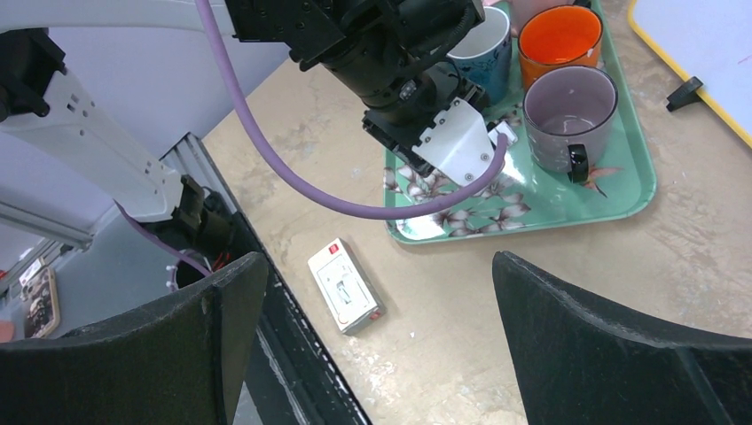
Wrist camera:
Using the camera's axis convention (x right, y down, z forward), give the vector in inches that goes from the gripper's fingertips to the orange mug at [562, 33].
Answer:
8.5, -9.3, 12.0
